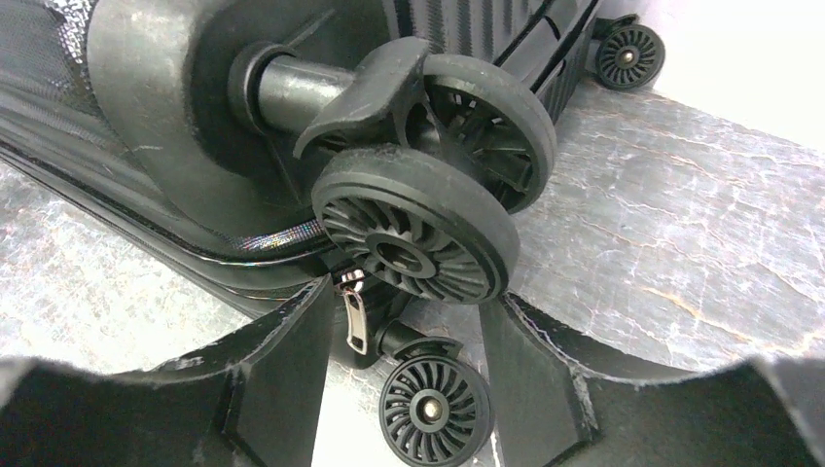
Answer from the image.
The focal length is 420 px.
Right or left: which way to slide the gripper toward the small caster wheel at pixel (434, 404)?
Right.
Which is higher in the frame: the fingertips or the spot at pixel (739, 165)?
The spot at pixel (739, 165).
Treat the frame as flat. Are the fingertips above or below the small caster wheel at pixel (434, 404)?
Above.
